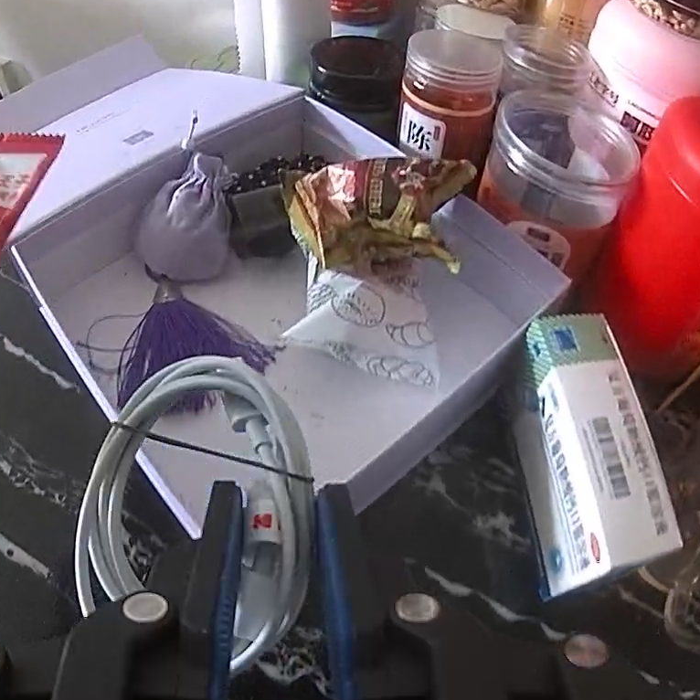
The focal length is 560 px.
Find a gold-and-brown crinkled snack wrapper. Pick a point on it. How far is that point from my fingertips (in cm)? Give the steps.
Where the fingertips would meet: at (279, 504), depth ≈ 12.9 cm
Gold-and-brown crinkled snack wrapper: at (371, 217), depth ≈ 25.4 cm
Ahead = object depth - fingertip depth = 25.4 - 12.9 = 12.5 cm
Right of the fingertips ≈ 4.4 cm
Down from the fingertips ≈ -9.8 cm
Total distance = sqrt(ahead^2 + right^2 + down^2) = sqrt(12.5^2 + 4.4^2 + (-9.8)^2) = 16.5 cm
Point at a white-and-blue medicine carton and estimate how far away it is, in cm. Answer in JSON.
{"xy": [590, 450], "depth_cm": 20.0}
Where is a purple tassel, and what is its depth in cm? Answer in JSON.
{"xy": [182, 339], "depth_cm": 31.7}
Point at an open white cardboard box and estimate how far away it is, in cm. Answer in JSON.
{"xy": [508, 277], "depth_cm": 30.2}
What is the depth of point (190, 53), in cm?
58.3
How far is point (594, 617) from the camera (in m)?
0.22
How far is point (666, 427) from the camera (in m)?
0.27
